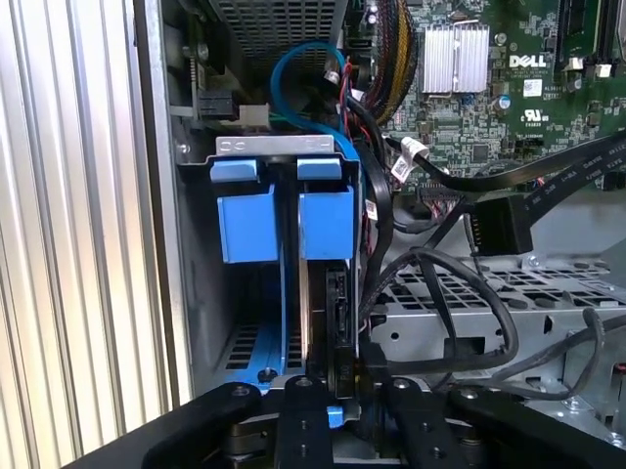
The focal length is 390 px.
Between the point at 527,318 and the point at 586,263, the one more in the foreground is the point at 527,318.
Of the point at 382,299 and the point at 3,200, the camera is closer to the point at 382,299.
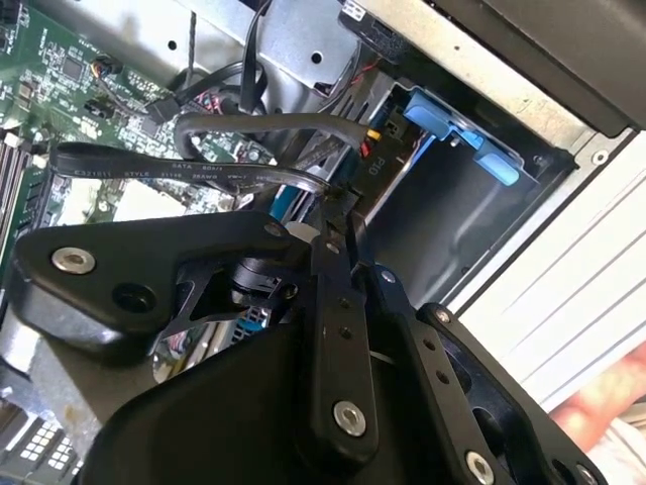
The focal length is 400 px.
Between the point at 529,211 and the point at 563,285, the one more in the foreground is the point at 529,211.
Of the point at 33,171 and the point at 469,33, the camera is closer to the point at 469,33.
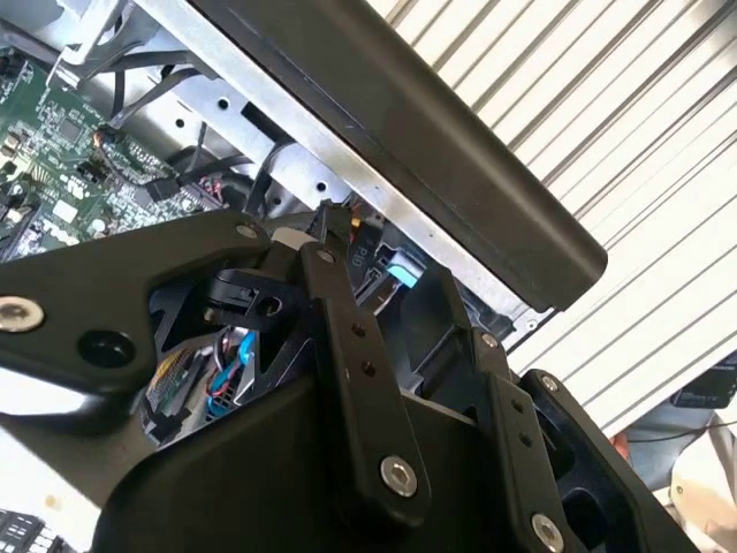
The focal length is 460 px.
Between the point at 166,133 and the point at 486,279, the one more in the foreground is the point at 486,279.
Of the point at 366,131 and the point at 235,177, the camera is closer to the point at 366,131.
